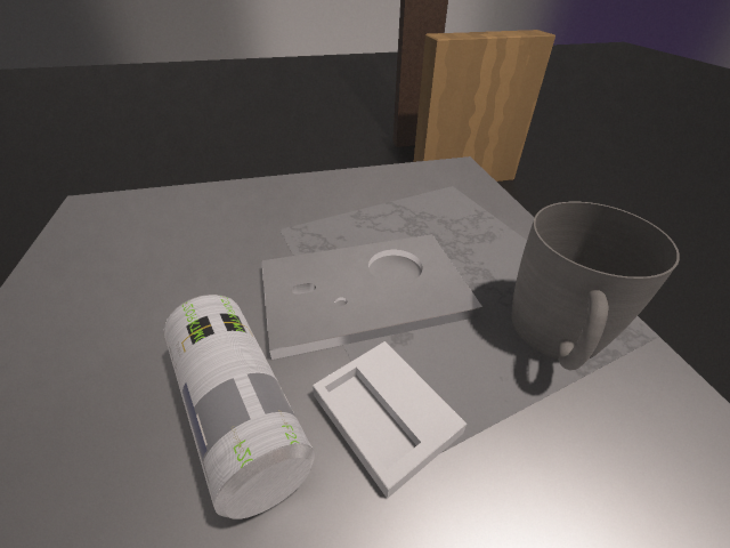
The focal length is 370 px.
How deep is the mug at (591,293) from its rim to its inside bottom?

Approx. 3 inches

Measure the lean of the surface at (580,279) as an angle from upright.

Approx. 1°

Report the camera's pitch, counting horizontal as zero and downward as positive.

Approx. 41°

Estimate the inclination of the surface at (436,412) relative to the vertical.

Approx. 90°

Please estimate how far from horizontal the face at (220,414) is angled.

Approx. 19°

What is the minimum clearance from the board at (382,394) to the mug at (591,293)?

Approx. 3 inches

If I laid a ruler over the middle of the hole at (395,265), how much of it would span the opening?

Approx. 2 inches

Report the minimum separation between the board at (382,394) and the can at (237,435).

Approx. 1 inch

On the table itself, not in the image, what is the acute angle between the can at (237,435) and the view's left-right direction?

Approx. 58°

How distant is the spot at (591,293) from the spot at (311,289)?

Approx. 8 inches

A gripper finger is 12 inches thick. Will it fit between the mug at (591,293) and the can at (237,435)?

Nope

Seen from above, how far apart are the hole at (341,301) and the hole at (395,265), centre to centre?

Approx. 3 inches

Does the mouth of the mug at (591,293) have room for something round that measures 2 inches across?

Yep

